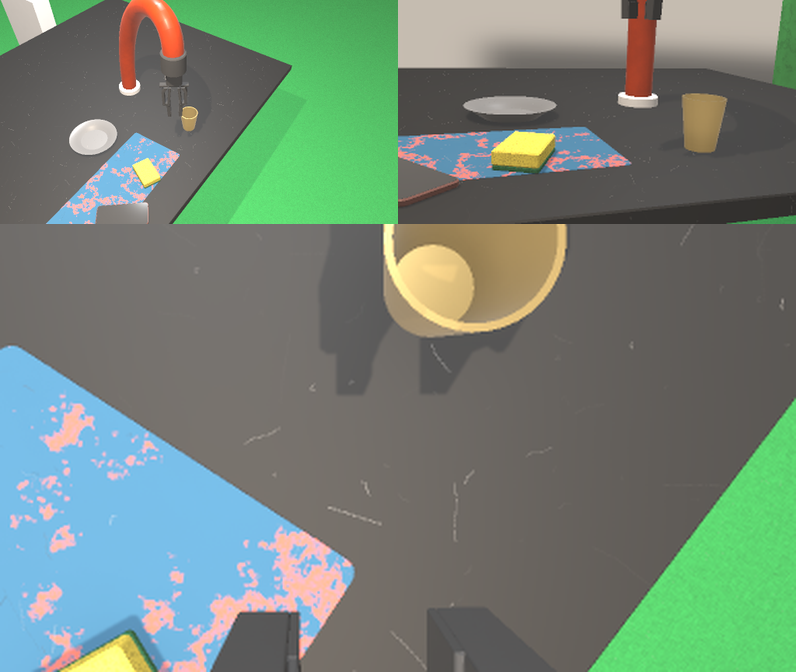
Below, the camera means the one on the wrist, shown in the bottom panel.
[INFO] the cup located at <470, 243> camera distance: 11.2in
[INFO] pixel <133, 264> vs pixel <672, 612> nearer: pixel <133, 264>
[INFO] viewer distance to pixel <608, 316>: 12.4in
[INFO] pixel <361, 385> depth (from camera): 11.7in
